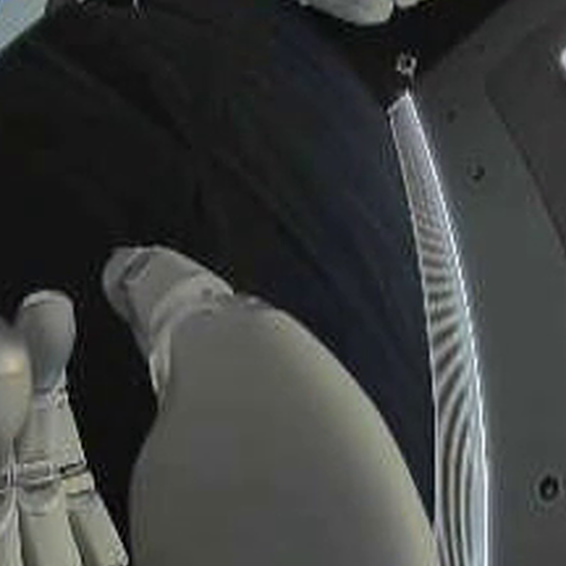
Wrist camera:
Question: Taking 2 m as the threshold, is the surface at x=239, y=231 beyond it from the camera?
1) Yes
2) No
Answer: 2

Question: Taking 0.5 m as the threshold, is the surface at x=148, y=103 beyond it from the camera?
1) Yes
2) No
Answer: 1

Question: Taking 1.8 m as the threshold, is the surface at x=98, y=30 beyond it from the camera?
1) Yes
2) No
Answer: 2

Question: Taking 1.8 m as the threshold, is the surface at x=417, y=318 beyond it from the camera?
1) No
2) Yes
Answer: 2

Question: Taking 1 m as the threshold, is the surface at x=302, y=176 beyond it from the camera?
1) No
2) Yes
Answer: 2

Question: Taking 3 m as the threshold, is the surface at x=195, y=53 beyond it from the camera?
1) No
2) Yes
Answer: 1

